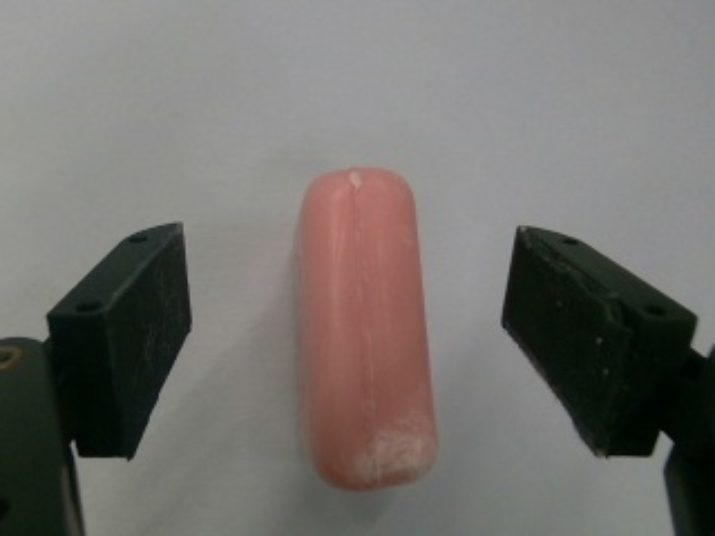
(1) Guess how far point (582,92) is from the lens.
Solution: The depth is 207 mm.
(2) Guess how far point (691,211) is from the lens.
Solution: The depth is 204 mm.
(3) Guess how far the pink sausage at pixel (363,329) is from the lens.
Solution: The depth is 114 mm.
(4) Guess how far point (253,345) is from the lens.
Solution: The depth is 160 mm.
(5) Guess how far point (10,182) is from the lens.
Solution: The depth is 158 mm.
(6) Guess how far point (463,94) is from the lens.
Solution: The depth is 198 mm.
